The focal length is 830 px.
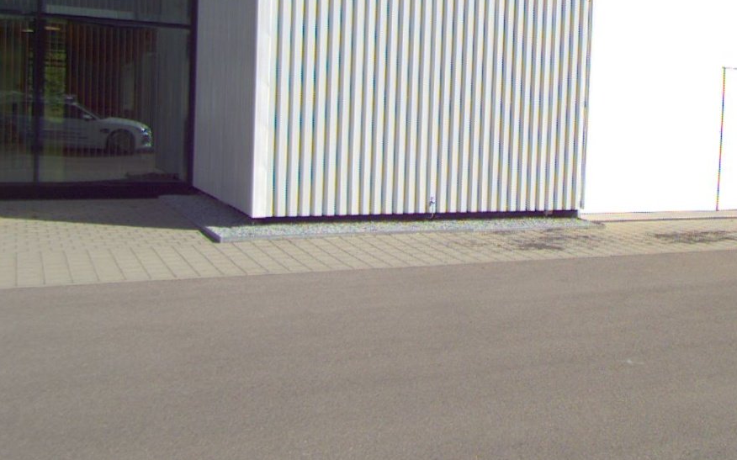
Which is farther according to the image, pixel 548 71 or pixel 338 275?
pixel 548 71

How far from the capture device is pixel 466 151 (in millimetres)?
10537

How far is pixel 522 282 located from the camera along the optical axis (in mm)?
7238

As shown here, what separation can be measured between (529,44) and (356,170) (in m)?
2.90

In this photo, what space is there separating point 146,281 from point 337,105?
363 centimetres

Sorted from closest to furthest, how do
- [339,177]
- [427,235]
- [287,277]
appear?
[287,277]
[427,235]
[339,177]

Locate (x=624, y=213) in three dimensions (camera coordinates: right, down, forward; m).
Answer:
(3.75, -0.22, 11.82)

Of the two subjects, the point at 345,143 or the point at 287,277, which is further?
the point at 345,143

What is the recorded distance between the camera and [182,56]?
12.9 m

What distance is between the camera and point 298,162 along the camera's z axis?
9.73m

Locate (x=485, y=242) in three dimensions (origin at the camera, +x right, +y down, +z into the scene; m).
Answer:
(1.27, 0.13, 9.00)

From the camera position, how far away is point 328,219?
982 cm

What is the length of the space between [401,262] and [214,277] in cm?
178

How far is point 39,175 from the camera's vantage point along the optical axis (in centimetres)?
1231

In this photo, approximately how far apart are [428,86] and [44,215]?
475 centimetres

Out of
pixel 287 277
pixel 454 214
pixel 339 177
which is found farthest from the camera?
pixel 454 214

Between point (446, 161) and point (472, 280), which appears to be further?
point (446, 161)

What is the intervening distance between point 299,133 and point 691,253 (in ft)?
15.0

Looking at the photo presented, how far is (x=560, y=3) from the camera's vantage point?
10.7 metres

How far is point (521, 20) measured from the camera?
1055 centimetres

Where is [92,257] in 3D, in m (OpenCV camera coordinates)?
(-2.42, 0.22, 7.75)

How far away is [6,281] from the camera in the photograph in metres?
6.73

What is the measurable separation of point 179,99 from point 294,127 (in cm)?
464
